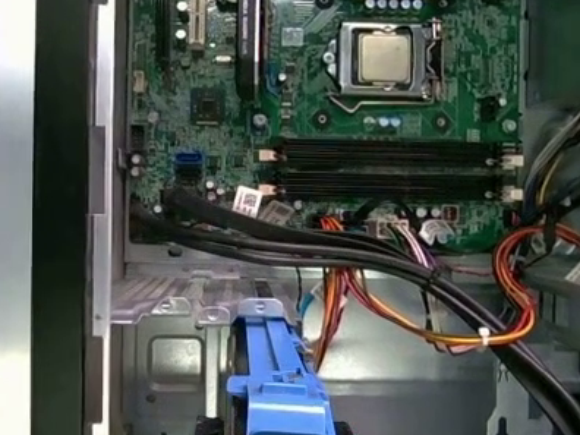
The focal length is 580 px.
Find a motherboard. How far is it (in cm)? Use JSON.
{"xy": [325, 10], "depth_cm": 35.9}
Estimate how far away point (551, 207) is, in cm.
34.9
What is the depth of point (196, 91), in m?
0.356
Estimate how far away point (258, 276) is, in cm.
35.5
